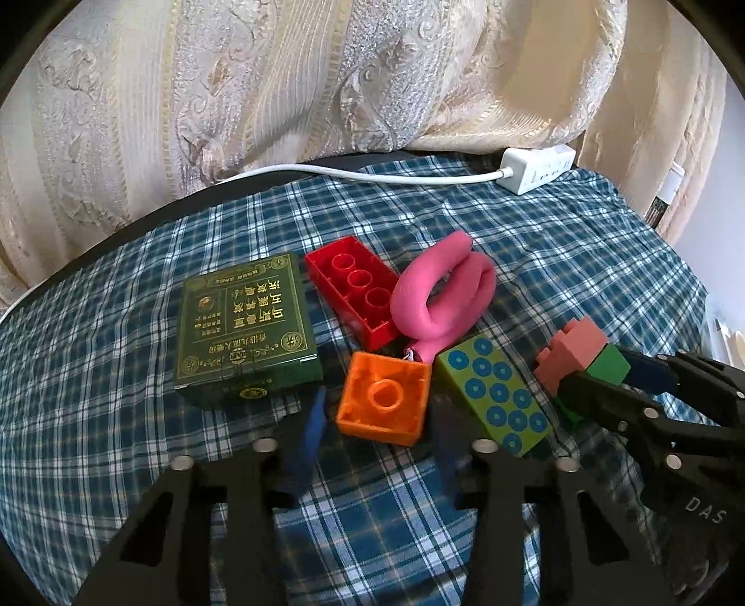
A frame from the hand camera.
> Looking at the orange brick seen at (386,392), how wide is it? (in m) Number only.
0.032
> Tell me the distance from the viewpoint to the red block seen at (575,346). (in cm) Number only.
11.0
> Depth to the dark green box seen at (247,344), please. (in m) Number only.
0.110
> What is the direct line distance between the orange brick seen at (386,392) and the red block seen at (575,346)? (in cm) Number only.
9.1
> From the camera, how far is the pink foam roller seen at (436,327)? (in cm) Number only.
12.0
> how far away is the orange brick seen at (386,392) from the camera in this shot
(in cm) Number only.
10.8
